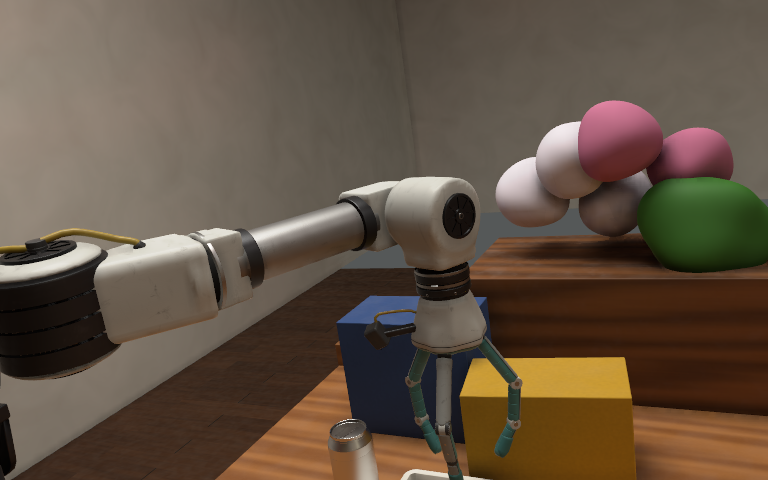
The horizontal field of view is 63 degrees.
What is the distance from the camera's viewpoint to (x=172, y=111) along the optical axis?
12.826 ft

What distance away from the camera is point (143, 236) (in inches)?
144.58

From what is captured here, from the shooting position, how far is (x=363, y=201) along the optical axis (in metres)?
0.67

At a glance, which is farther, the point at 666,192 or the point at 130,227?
the point at 130,227

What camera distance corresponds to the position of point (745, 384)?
3.113 ft

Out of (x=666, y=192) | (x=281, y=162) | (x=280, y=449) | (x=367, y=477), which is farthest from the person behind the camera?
(x=281, y=162)

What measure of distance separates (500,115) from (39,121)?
4867 mm

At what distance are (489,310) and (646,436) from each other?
31.1cm

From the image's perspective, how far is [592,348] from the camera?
3.389 feet

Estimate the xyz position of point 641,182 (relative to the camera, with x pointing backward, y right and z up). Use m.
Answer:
(-1.091, 0.448, 0.100)

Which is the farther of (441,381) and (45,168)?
(45,168)

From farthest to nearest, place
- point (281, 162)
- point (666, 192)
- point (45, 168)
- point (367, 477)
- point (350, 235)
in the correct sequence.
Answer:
point (281, 162) → point (45, 168) → point (666, 192) → point (367, 477) → point (350, 235)

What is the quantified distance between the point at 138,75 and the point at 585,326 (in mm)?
3368

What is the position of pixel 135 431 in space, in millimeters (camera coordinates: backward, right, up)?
(-3212, -1272, -981)

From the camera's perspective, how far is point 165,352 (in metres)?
3.80

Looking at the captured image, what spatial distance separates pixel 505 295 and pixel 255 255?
1.969ft

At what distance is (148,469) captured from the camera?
2.84 meters

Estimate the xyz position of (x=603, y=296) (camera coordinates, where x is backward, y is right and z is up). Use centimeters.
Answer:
(-100.3, 35.1, -9.0)

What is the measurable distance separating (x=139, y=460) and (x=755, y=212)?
9.267ft

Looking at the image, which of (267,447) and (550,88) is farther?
(550,88)

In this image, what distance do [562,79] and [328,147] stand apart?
8.689 feet

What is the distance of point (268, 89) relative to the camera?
482.3 centimetres

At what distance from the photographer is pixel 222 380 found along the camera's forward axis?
12.075 feet
